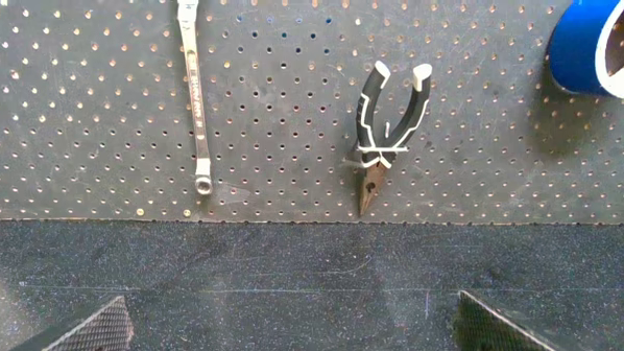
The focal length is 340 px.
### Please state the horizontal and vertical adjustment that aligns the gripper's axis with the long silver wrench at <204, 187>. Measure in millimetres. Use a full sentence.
The sideways and vertical offset from the gripper's axis to the long silver wrench at <204, 187> is 101 millimetres to the left and 84 millimetres down.

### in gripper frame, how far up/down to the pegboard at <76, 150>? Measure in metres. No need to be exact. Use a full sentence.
In the gripper's frame, the vertical correction needed to align with the pegboard at <76, 150> is 0.04 metres down.

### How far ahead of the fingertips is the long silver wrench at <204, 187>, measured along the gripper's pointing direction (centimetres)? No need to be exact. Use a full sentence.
Depth-wise, along the approach, the long silver wrench at <204, 187> lies in front of the fingers by 24 centimetres.

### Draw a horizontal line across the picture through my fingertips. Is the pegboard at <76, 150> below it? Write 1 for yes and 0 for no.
0.

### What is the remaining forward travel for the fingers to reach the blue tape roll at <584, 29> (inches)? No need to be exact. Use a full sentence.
The blue tape roll at <584, 29> lies ahead of the gripper tips, along the gripper axis, by 10 inches.

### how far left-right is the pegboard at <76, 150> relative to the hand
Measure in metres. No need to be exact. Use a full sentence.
The left/right gap between the gripper fingers and the pegboard at <76, 150> measures 0.23 metres to the left.

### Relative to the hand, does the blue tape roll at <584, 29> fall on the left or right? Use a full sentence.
To reach the blue tape roll at <584, 29>, the hand has to go right.

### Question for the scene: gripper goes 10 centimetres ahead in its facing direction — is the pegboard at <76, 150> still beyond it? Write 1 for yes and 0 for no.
1

